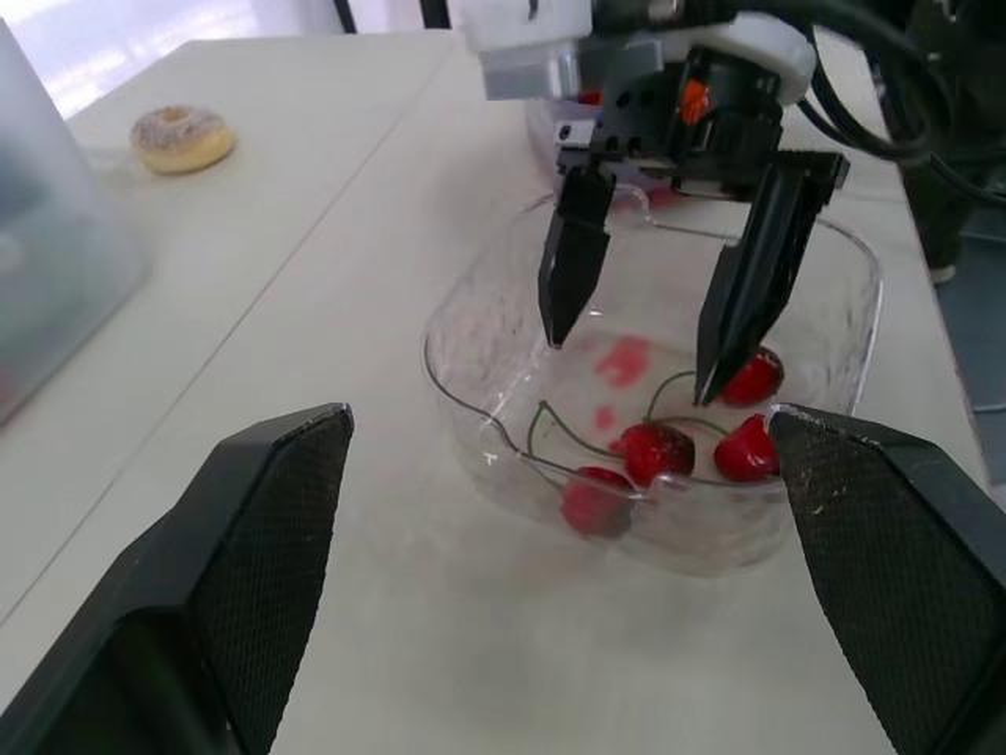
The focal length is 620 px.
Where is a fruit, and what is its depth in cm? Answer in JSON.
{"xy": [654, 449], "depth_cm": 24.7}
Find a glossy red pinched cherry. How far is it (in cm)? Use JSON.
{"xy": [745, 456], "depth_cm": 23.9}
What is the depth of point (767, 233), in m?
0.178
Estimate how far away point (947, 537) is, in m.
0.062
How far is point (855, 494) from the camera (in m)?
0.078
